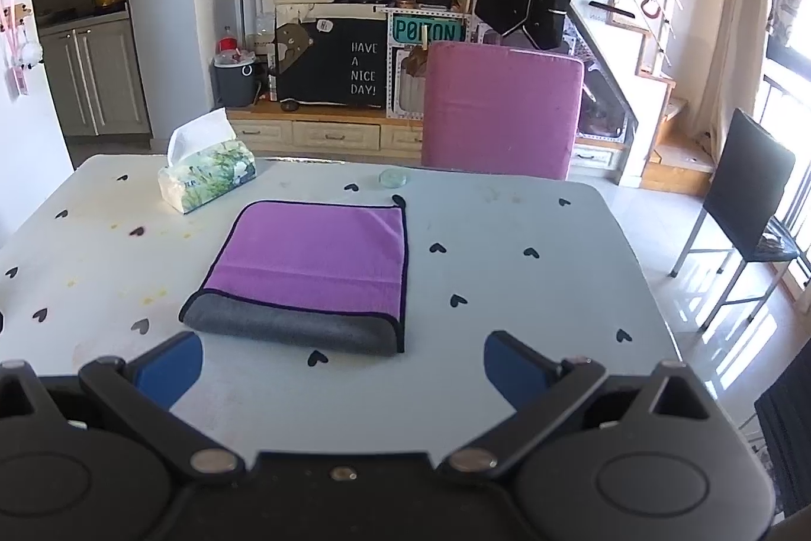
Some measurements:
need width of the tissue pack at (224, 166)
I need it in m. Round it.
I'd put it at 0.09 m.
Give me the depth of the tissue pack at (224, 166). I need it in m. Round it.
Around 0.79 m.
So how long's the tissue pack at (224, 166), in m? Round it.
It's 0.19 m long.
